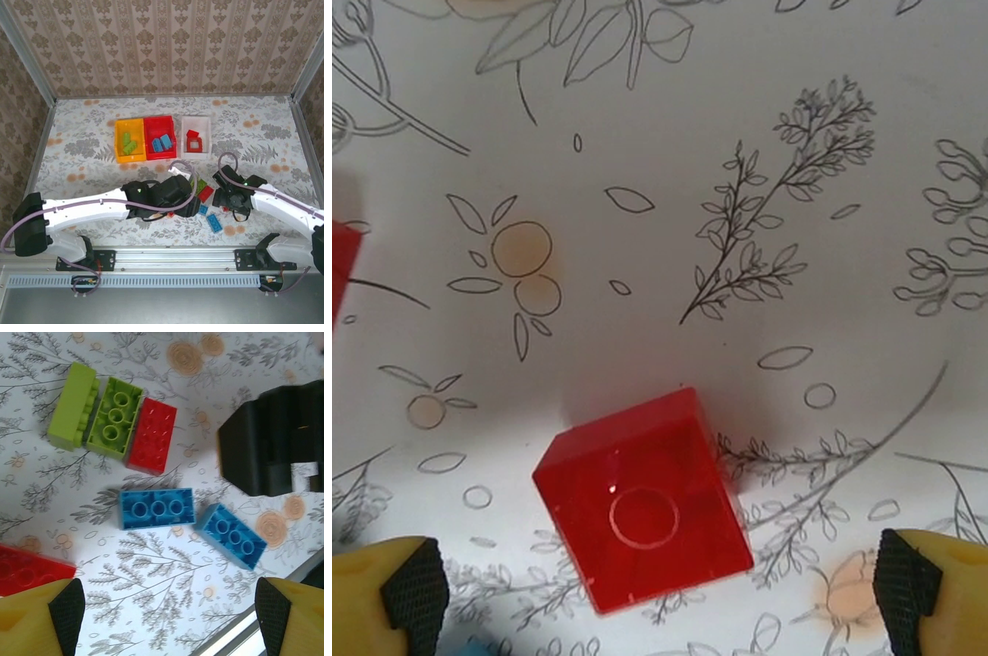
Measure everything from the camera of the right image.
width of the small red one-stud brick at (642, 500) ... 3.2 cm
